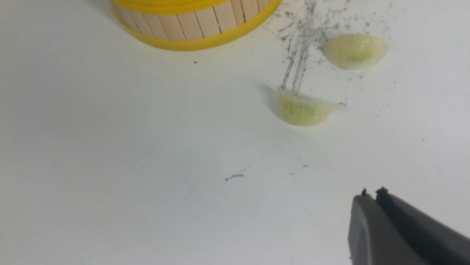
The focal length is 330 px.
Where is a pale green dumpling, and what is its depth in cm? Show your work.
Location: (354, 52)
Edge pixels: (324, 52), (386, 52)
Span in pixels = 386 − 324 = 62 px
True span ≈ 5.9 cm
Distance = focal length × true span / span in pixels = 330 × 5.9 / 62 = 31.4 cm
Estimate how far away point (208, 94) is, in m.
0.341
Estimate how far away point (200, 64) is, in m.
0.359
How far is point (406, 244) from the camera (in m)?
0.085
